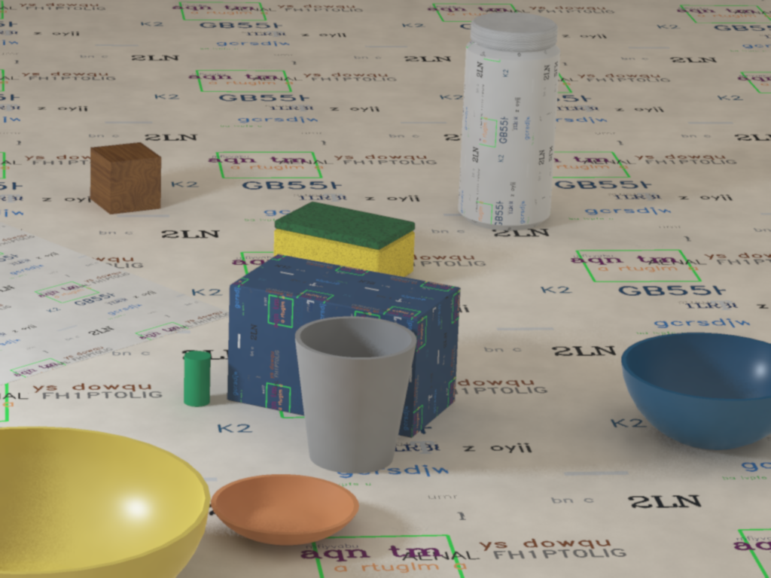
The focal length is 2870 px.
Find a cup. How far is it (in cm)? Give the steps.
Position in the image: (353, 390)
Edges: (355, 317), (355, 473)
Apparent size = 473 - 317 = 156 px
True size ≈ 9.8 cm
Depth = focal length · true size / apparent size = 2870 · 9.8 / 156 = 180.3 cm
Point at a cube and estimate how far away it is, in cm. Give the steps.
Position in the image: (125, 177)
Edges: (90, 178), (160, 178)
Apparent size = 160 - 90 = 70 px
True size ≈ 5.5 cm
Depth = focal length · true size / apparent size = 2870 · 5.5 / 70 = 225.5 cm
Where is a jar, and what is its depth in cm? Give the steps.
Position in the image: (509, 120)
Edges: (502, 230), (515, 12)
Apparent size = √((515 - 502)² + (230 - 12)²) = 218 px
True size ≈ 16.3 cm
Depth = focal length · true size / apparent size = 2870 · 16.3 / 218 = 214.6 cm
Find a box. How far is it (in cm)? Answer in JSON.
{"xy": [334, 293], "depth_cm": 177.6}
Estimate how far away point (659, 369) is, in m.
1.819
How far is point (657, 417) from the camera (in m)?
1.749
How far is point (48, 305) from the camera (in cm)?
196.3
